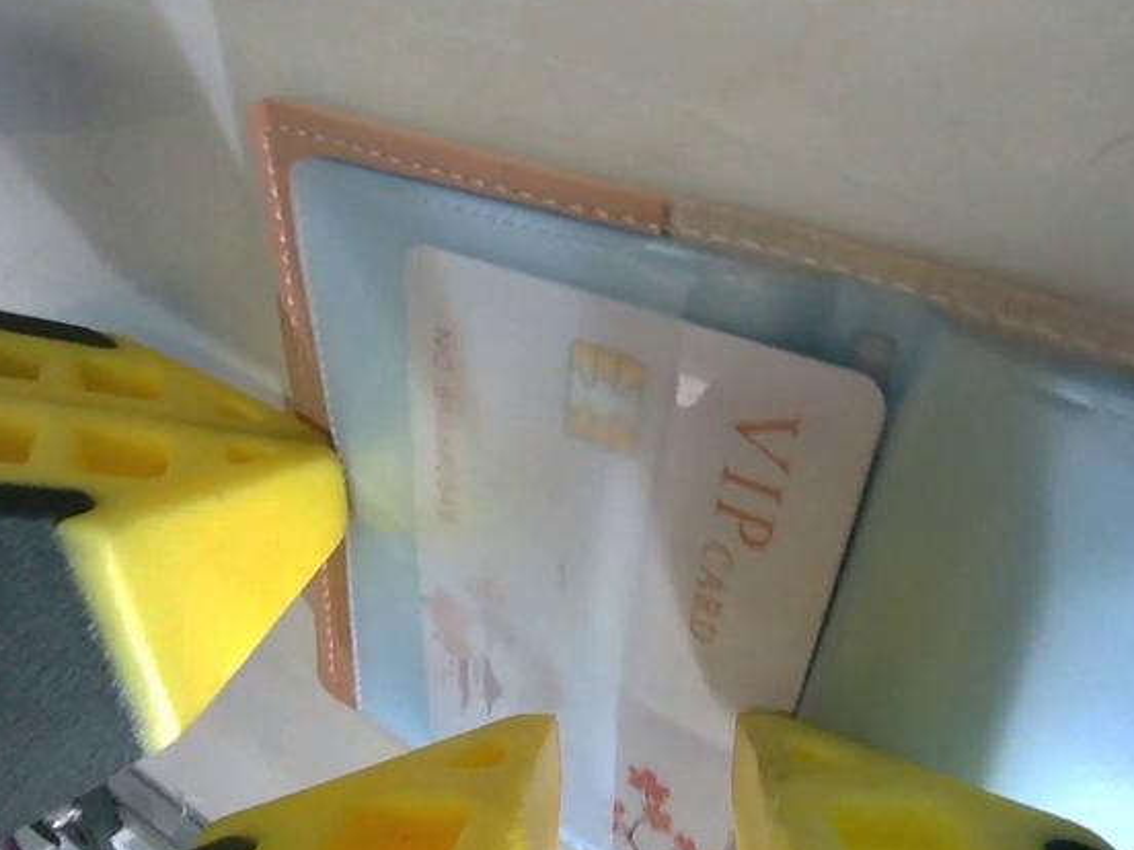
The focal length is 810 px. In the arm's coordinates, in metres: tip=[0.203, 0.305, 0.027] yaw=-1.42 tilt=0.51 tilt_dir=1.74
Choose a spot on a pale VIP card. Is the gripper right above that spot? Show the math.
Pale VIP card: pixel (662, 508)
Where the gripper would land: (681, 709)
Error right in the image ≈ -0.003 m
Error up in the image ≈ 0.028 m
Image right, in the arm's axes = (cos(yaw), sin(yaw)) = (cos(-1.42), sin(-1.42)) = (0.150, -0.989)
Image up, in the arm's axes = (-sin(yaw), cos(yaw)) = (0.989, 0.150)
Move = error right × image right + error up × image up = -0.003 × (0.150, -0.989) + 0.028 × (0.989, 0.150) = (0.027, 0.007) m
Target = tip + move = (0.203, 0.305) + (0.027, 0.007) = (0.230, 0.312) m
Distance to move = √(0.027² + 0.007²) = 0.028 m
Lined up (within 0.02 m)? 0.028 ≥ 0.02, so no
